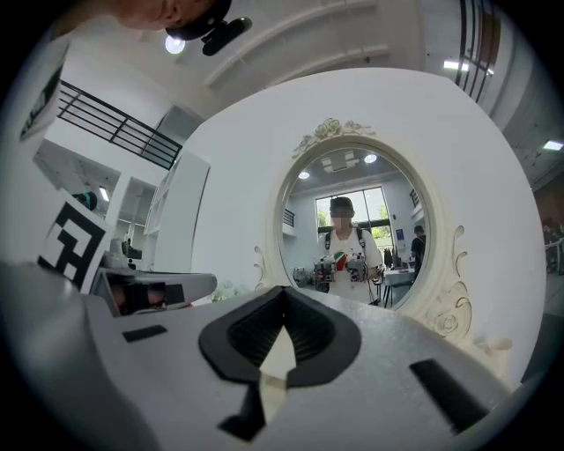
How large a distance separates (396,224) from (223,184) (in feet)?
2.807

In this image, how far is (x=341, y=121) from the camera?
0.378m

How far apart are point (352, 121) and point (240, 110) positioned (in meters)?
1.274

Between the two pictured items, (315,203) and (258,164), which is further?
(258,164)

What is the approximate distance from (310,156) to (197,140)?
7.415 feet

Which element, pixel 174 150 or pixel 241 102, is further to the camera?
pixel 174 150

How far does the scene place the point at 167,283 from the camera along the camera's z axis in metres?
0.087

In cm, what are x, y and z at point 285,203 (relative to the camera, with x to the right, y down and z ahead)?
(0.7, -7.0, 48.2)

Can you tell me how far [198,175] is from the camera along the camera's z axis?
928 mm

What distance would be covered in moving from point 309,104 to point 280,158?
37.4cm

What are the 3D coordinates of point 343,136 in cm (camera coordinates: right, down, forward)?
(20.0, -29.2, 38.2)

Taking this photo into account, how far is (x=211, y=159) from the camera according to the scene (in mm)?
1041

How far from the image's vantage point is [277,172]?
1.708 ft

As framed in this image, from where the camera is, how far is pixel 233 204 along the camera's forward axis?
0.641m

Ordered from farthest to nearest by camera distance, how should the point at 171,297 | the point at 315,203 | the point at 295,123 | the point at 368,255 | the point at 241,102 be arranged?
the point at 241,102 → the point at 295,123 → the point at 315,203 → the point at 368,255 → the point at 171,297

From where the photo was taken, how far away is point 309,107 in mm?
542

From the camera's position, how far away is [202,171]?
0.960 metres

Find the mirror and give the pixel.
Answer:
[361,230]
